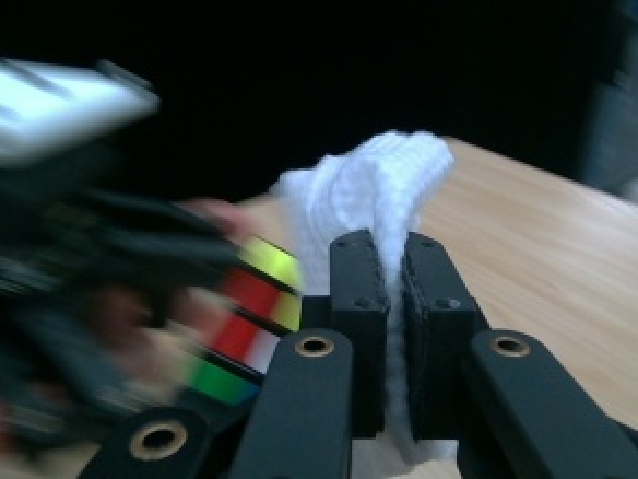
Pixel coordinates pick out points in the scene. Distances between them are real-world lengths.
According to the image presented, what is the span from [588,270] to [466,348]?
1.274 ft

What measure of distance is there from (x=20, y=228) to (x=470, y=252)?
37.0 cm

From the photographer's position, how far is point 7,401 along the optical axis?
137mm

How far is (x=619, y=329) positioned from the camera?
33.5 cm

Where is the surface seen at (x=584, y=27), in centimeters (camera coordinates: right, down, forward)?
(67.1, -53.6, 116.2)

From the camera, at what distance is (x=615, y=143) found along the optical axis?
5.160ft

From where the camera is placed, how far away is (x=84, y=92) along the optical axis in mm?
147

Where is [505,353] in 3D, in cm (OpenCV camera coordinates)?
(2.6, 1.6, 6.6)

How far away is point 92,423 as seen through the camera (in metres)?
0.14

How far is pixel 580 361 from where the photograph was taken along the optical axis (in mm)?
312

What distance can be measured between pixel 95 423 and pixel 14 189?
0.07 metres

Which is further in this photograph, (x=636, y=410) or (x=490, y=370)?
(x=636, y=410)

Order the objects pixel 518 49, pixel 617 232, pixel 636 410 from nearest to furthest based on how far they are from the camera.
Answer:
1. pixel 636 410
2. pixel 617 232
3. pixel 518 49

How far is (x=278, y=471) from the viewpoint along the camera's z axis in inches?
1.77

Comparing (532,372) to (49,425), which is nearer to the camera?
(532,372)

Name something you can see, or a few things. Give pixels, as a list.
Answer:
- white wipe (374, 187)

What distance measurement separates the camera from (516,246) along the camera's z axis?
0.43 metres

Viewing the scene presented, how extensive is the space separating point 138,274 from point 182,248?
0.061ft
